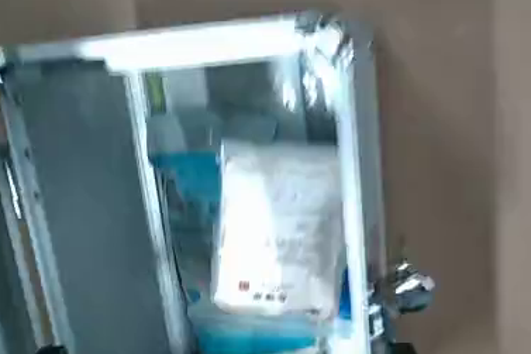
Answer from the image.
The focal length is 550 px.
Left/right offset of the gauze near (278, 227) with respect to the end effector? 1.6 centimetres to the right
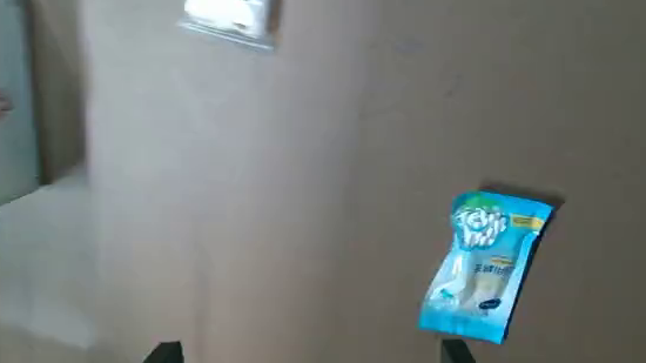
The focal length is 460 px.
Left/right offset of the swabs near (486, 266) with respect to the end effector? 15.4 centimetres to the right
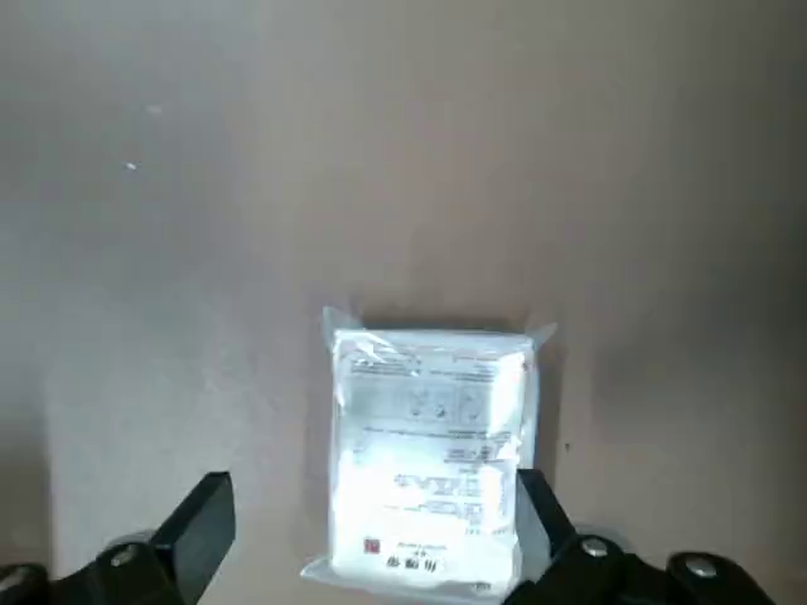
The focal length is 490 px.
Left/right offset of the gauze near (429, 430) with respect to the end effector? 1.7 centimetres to the right
